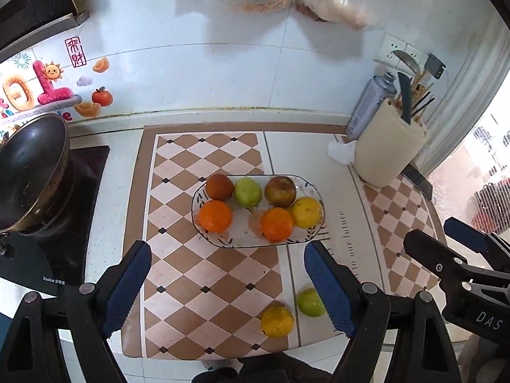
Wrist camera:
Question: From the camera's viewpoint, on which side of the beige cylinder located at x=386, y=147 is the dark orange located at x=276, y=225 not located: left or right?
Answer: right

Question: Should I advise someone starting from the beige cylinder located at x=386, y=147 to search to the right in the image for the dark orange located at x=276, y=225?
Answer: no

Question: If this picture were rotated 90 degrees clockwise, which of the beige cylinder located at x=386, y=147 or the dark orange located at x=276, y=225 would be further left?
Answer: the dark orange

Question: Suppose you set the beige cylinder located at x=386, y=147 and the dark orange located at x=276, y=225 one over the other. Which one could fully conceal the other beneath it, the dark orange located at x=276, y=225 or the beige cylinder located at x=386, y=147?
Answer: the beige cylinder

